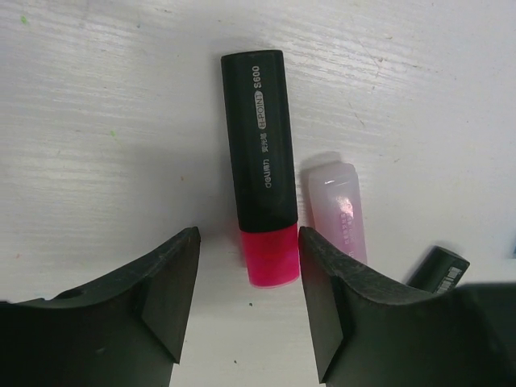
<question>What's the overall length of the pink-capped highlighter at (253, 76) (centimetres)?</question>
<answer>10.3 centimetres</answer>
<question>I'm about to grab the pink-capped highlighter at (253, 76). How wide is it (centimetres)?</question>
<answer>2.6 centimetres</answer>
<question>which is nearer, the lilac pen at (334, 189) or the pink-capped highlighter at (253, 76)</question>
<answer>The pink-capped highlighter</answer>
<question>Say the depth of the pink cap at (271, 253). Give it in centimetres.</question>
<answer>14.5 centimetres</answer>
